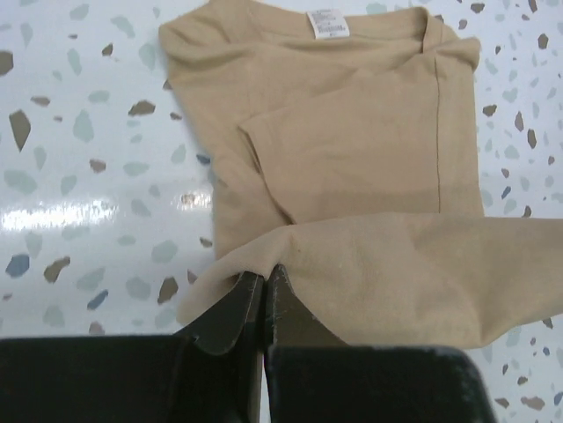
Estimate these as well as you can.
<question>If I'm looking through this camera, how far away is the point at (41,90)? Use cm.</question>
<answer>23.3 cm</answer>
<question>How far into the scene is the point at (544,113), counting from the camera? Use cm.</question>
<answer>36.8 cm</answer>
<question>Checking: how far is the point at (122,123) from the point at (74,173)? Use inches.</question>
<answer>1.9 in</answer>
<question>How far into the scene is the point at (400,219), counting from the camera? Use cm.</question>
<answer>21.2 cm</answer>
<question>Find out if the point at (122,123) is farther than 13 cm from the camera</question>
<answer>yes</answer>
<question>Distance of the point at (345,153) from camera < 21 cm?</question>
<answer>no</answer>
